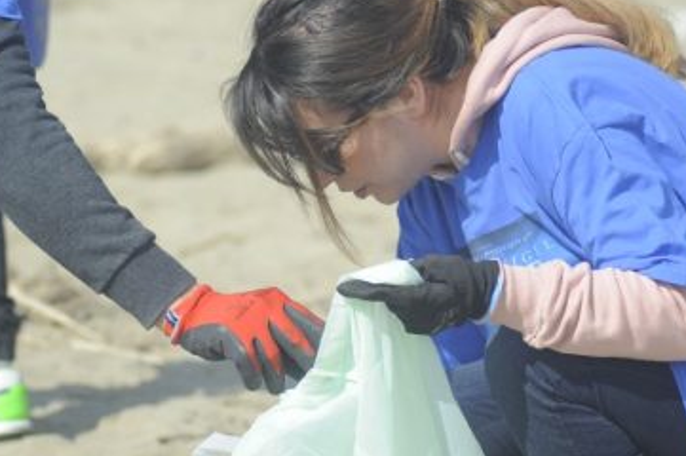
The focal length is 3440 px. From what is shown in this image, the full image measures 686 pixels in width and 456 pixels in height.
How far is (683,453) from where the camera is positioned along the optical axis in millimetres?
5080

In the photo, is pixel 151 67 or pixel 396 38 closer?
pixel 396 38

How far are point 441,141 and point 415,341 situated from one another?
33 cm

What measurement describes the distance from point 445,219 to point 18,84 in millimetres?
1074

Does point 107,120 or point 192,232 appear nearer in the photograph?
point 192,232

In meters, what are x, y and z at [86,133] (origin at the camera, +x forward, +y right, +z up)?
(12.17, -0.91, 0.33)

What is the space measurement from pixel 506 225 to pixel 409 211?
0.54 m

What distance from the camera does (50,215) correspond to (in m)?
4.86

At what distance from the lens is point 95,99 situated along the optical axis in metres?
13.0

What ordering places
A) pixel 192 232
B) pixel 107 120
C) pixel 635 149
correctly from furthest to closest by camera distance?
pixel 107 120 > pixel 192 232 > pixel 635 149

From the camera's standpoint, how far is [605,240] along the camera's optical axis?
188 inches

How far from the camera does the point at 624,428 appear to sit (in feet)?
16.7

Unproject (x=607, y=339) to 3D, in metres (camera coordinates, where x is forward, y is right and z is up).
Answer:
(4.76, 0.36, -0.15)

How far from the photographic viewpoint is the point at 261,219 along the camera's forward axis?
1071cm

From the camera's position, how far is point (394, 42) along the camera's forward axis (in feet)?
16.8

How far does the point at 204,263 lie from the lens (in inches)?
395

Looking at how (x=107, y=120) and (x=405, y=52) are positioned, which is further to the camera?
(x=107, y=120)

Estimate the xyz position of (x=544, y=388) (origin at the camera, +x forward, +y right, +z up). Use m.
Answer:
(5.13, 0.30, -0.24)

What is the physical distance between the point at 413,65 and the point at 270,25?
0.23 m

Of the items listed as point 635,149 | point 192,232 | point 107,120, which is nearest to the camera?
point 635,149

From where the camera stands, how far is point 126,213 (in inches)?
194

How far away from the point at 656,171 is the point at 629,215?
3.6 inches

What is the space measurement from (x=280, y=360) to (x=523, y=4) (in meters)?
0.75
